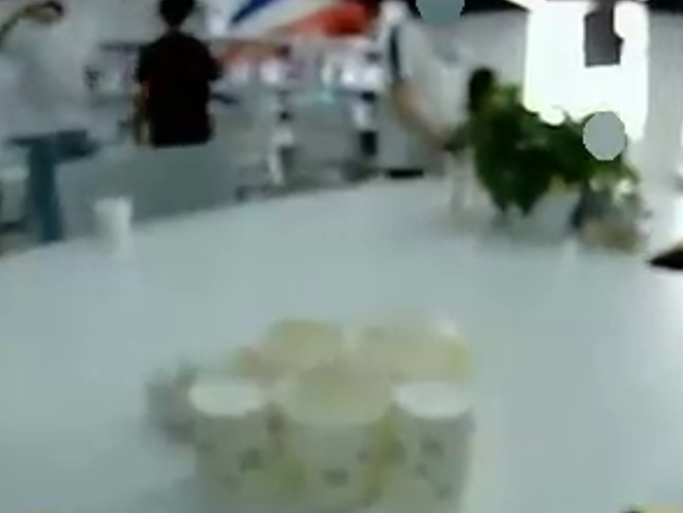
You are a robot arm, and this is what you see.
Prompt: Sliding the paper cup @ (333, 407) straight sideways in the image until it meets the green plant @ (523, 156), which direction would it travel: right or left?
Response: Right

Prompt: Is a small rightward camera yaw a good way to centre the green plant?
Response: Yes

Prompt: If a torch held at the camera lights two identical objects, which ends up lit more strongly, the paper cup or the green plant?
Response: The paper cup

